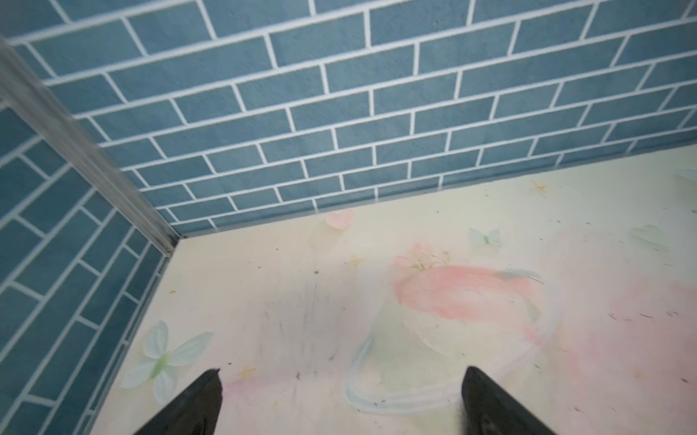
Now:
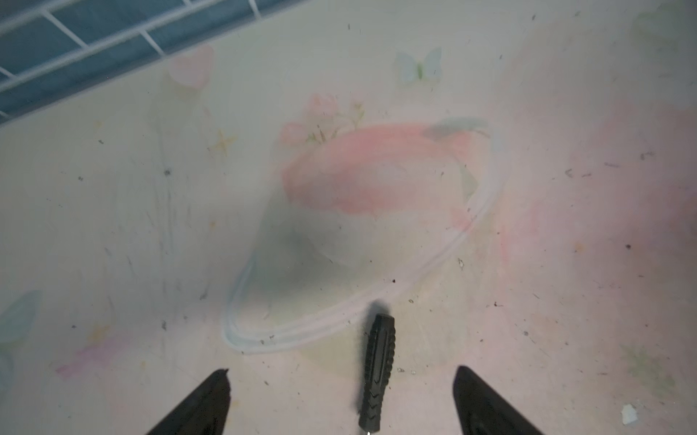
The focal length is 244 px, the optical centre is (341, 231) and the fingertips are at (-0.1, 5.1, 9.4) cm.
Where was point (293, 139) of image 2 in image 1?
[402, 265]
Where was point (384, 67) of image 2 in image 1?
[461, 234]
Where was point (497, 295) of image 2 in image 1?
[576, 401]
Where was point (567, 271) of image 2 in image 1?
[634, 391]
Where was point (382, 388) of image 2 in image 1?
out of view
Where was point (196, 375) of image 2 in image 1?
[317, 421]
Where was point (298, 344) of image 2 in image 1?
[406, 412]
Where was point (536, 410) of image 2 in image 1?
out of view
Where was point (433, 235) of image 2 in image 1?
[511, 343]
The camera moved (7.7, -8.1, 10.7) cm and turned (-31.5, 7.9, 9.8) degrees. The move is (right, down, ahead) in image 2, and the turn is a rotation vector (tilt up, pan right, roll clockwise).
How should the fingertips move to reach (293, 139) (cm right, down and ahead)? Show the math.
Match in image 1: (402, 265)
Lens distortion: small
Without the rotation = (402, 265) rotated by (31.5, -7.9, -9.8) degrees = (363, 117)
Parallax in x = 363 - 293 = 70 px
Pixels from centre = 363 - 341 = 22 px
Depth = (focal length · move right - pixels from centre · move ahead) / parallax = (244 · 7.7 - 22 · 10.7) / 70 = (1878.8 - 235.4) / 70 = 1643.4 / 70 = 23.5 cm
Right of the camera ≈ -4.6 cm
Down from the camera ≈ -8.3 cm
From the fingertips = (right, down, depth) - fingertips = (-4.6, -8.3, 23.5) - (-0.1, 5.1, 9.4) = (-4.5, -13.4, 14.1) cm
Is that point where the fingertips would close? no
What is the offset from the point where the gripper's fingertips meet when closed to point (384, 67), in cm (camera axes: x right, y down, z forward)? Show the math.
Match in image 1: (461, 234)
Lens distortion: small
Without the rotation = (461, 234) rotated by (31.5, -7.9, -9.8) degrees = (425, 69)
Parallax in x = 425 - 384 = 41 px
Pixels from centre = 425 - 341 = 84 px
Depth = (focal length · move right - pixels from centre · move ahead) / parallax = (244 · 7.7 - 84 · 10.7) / 41 = (1878.8 - 898.8) / 41 = 980 / 41 = 23.9 cm
Right of the camera ≈ 4.2 cm
Down from the camera ≈ -15.1 cm
From the fingertips = (right, down, depth) - fingertips = (4.2, -15.1, 23.9) - (-0.1, 5.1, 9.4) = (4.3, -20.2, 14.5) cm
Is that point where the fingertips would close? no
